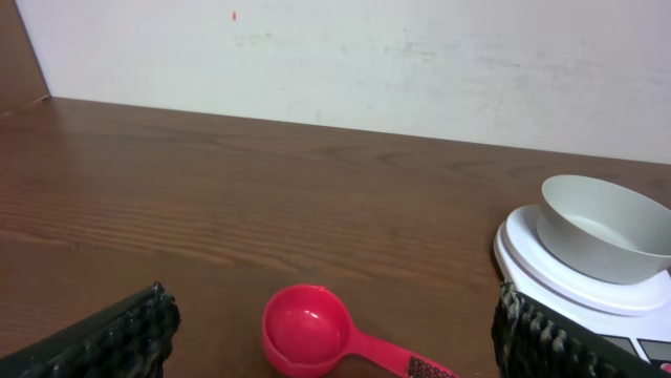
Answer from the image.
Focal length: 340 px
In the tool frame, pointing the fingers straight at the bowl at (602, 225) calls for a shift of 10.9 inches right and 4.6 inches down.
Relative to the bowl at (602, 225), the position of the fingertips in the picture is lower.
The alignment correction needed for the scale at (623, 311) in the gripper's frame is 9.3 inches right and 5.5 inches down.
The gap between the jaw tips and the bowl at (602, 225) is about 14.9 inches.
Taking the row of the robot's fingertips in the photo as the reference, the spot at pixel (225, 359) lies below it.
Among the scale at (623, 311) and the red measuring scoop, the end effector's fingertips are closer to the red measuring scoop.
